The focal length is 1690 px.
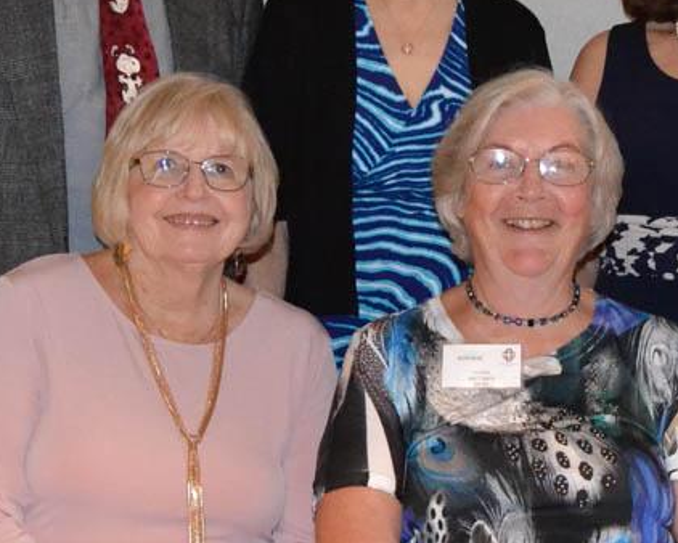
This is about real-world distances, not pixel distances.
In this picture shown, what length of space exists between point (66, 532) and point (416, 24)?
3.92 ft

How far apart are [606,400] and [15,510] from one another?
0.91 m

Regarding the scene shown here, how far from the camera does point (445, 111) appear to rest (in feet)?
10.3

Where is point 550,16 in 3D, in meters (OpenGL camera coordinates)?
(0.47, 0.56, -3.74)

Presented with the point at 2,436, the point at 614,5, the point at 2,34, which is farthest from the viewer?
the point at 614,5

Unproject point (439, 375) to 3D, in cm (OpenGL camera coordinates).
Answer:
(15, -16, -258)

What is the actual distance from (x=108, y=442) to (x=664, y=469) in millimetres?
855

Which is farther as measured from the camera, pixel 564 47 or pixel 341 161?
pixel 564 47

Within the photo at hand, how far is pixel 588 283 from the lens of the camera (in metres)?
3.09

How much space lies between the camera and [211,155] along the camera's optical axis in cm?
277

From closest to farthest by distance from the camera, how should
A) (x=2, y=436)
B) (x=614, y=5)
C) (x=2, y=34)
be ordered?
(x=2, y=436) → (x=2, y=34) → (x=614, y=5)

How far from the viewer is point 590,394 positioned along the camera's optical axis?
8.45 feet

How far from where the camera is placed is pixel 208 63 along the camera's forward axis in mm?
3250

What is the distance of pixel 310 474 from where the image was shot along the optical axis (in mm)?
2752

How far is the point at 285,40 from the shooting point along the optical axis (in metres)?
3.22

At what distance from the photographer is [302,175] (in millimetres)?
3161

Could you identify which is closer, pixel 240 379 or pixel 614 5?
pixel 240 379

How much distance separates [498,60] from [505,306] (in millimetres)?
705

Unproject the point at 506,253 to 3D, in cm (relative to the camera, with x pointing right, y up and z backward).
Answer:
(26, 3, -266)

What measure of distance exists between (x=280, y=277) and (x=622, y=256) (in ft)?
2.13

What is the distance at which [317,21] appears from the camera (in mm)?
3214

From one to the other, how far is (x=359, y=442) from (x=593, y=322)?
0.42 m
